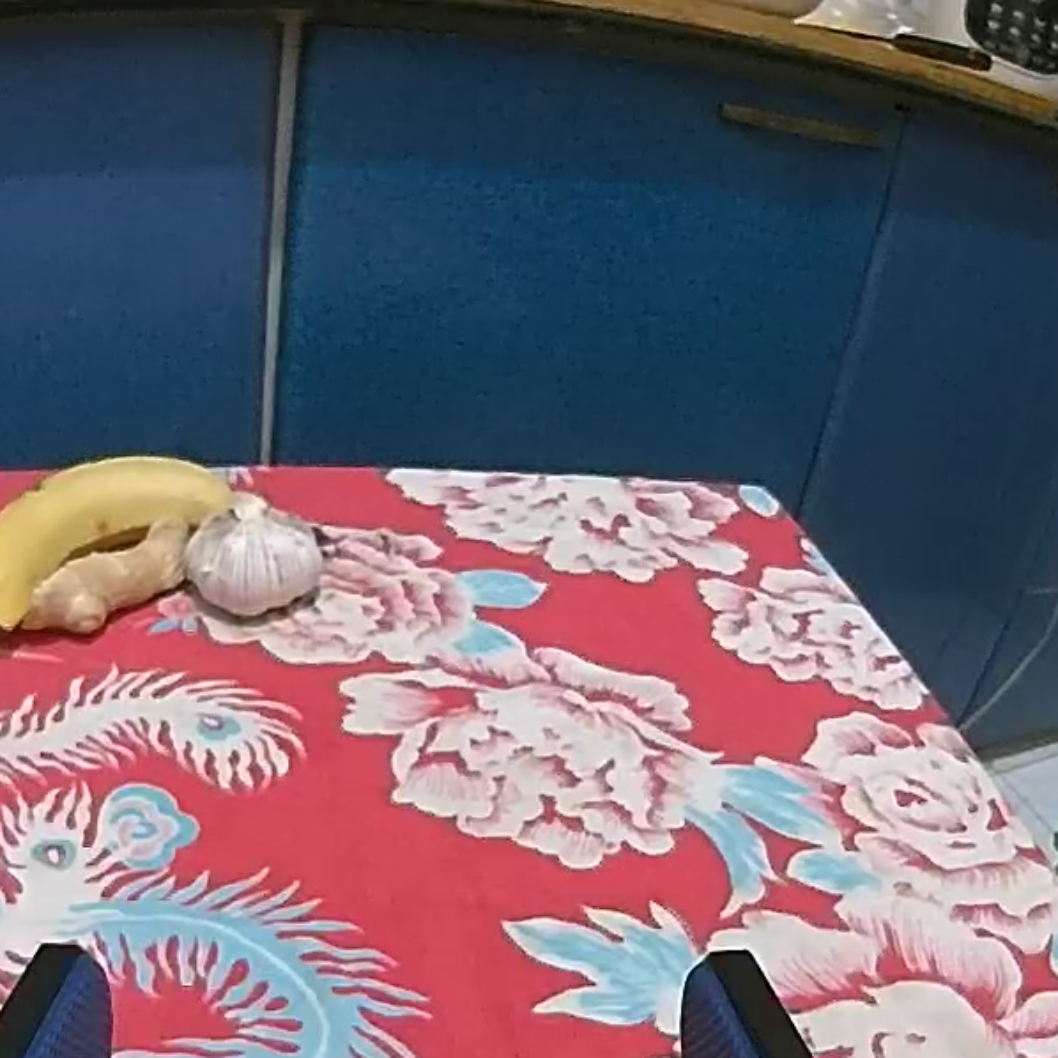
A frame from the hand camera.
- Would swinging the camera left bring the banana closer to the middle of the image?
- Yes
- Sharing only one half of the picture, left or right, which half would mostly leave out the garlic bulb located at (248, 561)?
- Right
